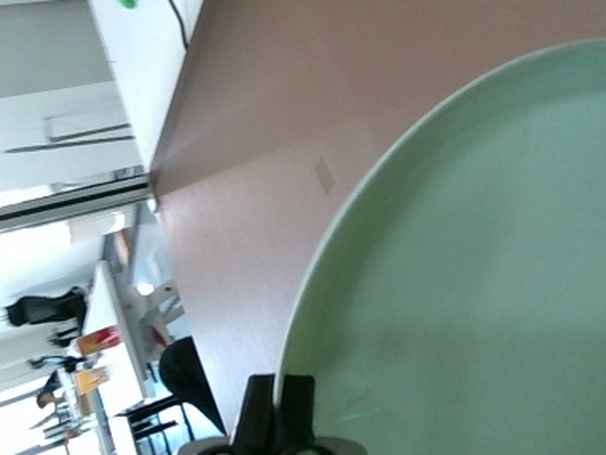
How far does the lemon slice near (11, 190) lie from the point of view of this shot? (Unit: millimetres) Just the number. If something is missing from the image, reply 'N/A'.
N/A
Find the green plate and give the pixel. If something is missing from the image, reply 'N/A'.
(568, 299)
